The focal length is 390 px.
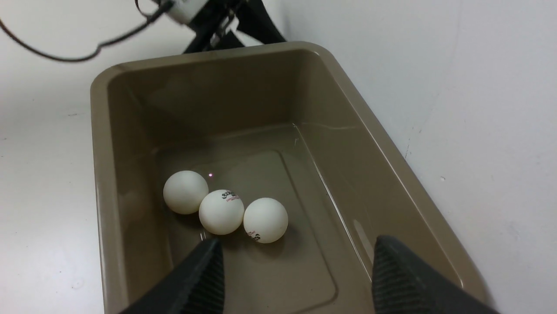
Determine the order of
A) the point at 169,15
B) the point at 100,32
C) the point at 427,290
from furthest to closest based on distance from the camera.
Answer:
the point at 100,32 > the point at 169,15 > the point at 427,290

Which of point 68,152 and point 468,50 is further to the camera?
point 68,152

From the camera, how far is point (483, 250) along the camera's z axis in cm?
26.3

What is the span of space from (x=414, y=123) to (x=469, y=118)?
0.185 ft

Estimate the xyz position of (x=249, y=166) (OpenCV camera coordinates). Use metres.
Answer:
(-0.040, 0.002, 0.412)

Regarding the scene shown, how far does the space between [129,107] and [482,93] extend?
0.29m

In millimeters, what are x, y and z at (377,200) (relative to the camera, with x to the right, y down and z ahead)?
(76, 30, 331)

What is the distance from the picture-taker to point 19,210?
0.36 metres

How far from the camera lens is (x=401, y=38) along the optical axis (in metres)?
0.29

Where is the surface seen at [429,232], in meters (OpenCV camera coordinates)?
(0.100, 0.048, 0.278)

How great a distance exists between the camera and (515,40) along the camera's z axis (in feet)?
0.67

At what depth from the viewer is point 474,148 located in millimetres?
250

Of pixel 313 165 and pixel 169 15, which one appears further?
pixel 313 165

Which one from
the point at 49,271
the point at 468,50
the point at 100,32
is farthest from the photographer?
the point at 100,32

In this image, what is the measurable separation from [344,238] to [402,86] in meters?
0.15

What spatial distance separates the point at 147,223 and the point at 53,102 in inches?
9.32

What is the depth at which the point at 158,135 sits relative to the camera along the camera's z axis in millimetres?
411

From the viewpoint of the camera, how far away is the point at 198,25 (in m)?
0.39

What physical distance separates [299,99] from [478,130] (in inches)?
8.72

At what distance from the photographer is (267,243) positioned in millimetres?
359

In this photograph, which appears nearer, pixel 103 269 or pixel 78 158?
pixel 103 269

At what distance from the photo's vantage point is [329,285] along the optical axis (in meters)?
0.34
